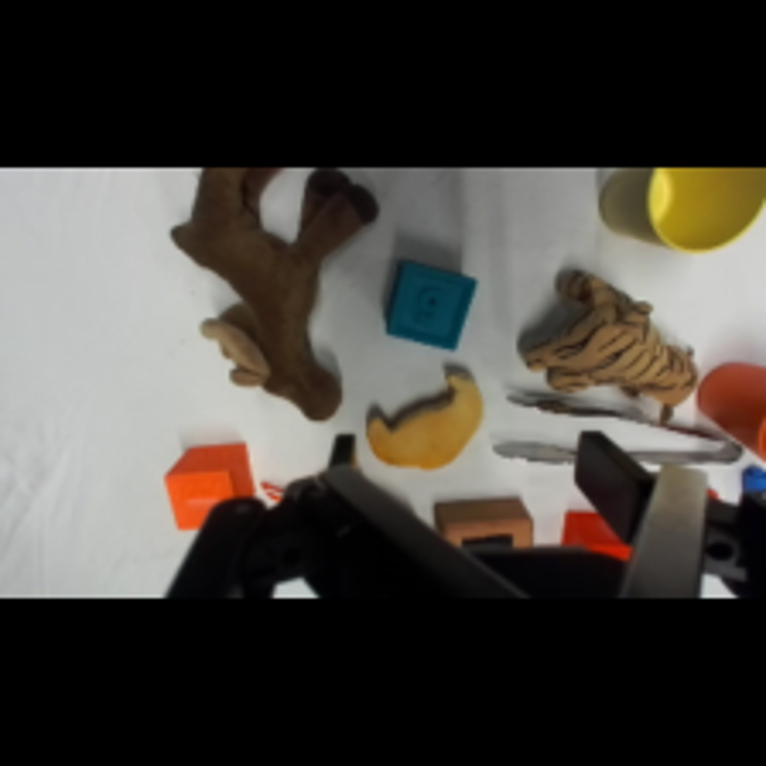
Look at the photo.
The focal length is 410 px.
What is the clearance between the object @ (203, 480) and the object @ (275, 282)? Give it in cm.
7.8
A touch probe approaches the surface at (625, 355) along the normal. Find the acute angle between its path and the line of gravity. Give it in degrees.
11
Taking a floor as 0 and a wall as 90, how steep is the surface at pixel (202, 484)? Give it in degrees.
2
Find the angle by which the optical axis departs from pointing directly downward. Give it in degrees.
17
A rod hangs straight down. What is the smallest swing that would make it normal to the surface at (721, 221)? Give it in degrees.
77
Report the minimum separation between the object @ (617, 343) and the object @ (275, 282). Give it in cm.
15.0
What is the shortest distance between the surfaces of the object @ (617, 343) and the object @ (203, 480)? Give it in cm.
26.4
